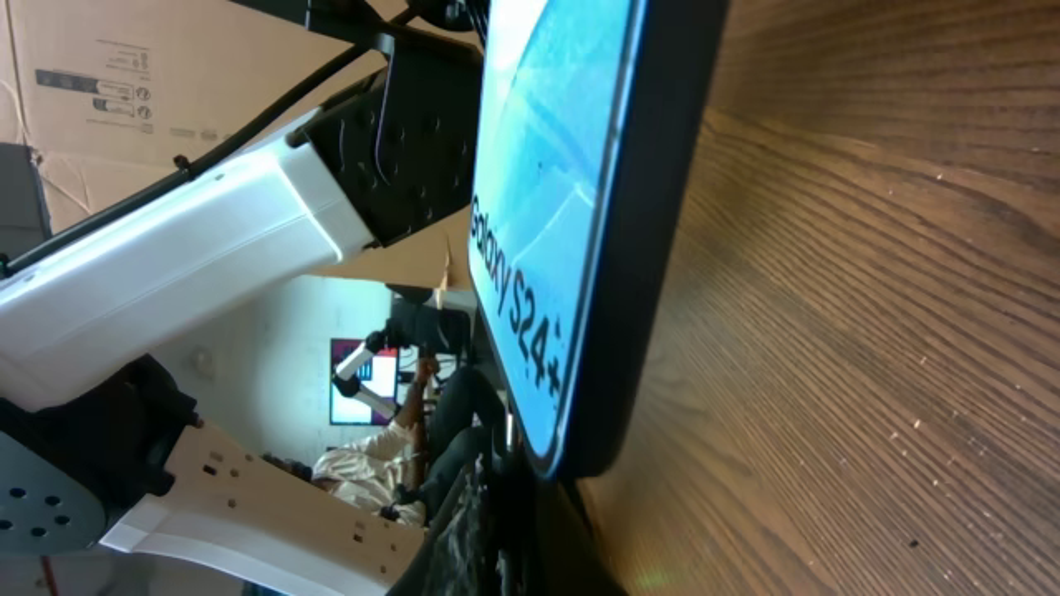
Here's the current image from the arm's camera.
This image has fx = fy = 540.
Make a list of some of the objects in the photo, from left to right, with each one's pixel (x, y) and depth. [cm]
- cardboard box: [110, 91]; 67.0 cm
- computer monitor: [592, 110]; 5.0 cm

